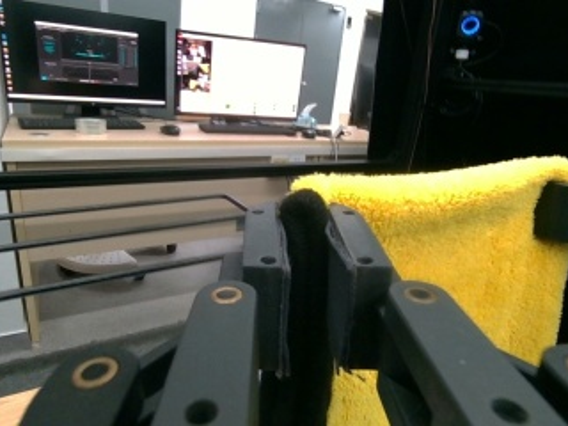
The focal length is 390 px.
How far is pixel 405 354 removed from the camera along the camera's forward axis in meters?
0.063

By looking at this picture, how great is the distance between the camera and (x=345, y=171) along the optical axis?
1.448 m

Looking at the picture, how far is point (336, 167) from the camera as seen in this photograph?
1.429 metres

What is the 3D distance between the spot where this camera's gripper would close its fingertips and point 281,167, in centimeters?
121.9

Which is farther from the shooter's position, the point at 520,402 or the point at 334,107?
the point at 334,107

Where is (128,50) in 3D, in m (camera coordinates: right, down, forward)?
(-0.645, -0.674, 1.556)

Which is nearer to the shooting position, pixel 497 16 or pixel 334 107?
pixel 497 16

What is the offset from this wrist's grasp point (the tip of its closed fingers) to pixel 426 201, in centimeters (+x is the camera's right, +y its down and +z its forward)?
(4.3, -1.1, 1.4)

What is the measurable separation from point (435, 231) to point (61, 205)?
4.549 ft

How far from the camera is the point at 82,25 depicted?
4.734 ft

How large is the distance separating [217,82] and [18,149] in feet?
2.934

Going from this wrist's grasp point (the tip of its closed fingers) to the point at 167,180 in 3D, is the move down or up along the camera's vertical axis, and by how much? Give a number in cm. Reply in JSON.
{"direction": "up", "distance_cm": 10.2}

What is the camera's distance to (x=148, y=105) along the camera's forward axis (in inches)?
65.72

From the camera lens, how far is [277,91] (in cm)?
185.9

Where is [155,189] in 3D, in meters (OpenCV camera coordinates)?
(-0.484, -0.090, 1.420)

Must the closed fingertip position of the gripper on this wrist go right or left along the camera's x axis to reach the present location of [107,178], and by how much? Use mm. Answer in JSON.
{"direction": "left", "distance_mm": 470}

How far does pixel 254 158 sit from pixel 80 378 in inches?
60.62

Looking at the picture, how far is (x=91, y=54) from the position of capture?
1489 millimetres

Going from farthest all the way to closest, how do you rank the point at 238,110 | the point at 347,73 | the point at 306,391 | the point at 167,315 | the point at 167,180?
the point at 347,73, the point at 238,110, the point at 167,315, the point at 167,180, the point at 306,391

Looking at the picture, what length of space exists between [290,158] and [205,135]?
37.6 centimetres

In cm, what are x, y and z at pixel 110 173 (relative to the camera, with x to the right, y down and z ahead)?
(-45.8, -10.6, 99.1)

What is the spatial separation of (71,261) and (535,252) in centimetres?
188.9

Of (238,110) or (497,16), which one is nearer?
(497,16)

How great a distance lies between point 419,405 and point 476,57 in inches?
63.68

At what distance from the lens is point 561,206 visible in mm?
159

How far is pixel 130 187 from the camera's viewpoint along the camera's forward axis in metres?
1.368

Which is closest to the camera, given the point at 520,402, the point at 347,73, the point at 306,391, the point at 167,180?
the point at 520,402
